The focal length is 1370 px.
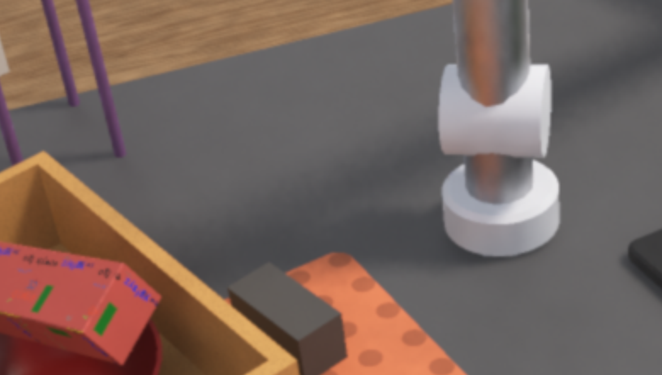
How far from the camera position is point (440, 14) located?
1204mm

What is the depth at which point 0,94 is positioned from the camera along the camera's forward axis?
3.277ft

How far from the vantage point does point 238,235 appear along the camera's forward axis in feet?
3.231

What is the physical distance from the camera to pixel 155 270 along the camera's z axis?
853 mm

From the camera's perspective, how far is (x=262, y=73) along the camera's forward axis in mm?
1160
